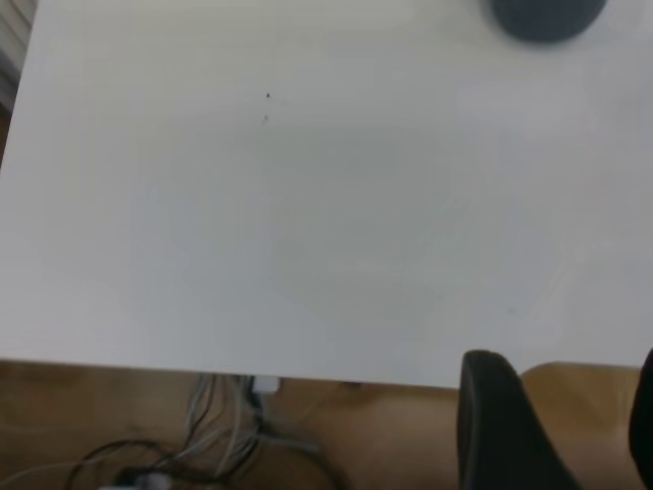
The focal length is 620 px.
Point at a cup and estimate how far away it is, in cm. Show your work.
Pixel: (545, 17)
Opposite edges: (497, 21), (593, 21)
Span in the image = 593 − 497 = 96 px
True span ≈ 7.9 cm
Depth = focal length × true span ÷ span in the image = 620 × 7.9 ÷ 96 = 51.0 cm
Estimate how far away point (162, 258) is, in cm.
51.0
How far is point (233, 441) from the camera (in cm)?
137.6
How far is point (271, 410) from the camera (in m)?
1.382
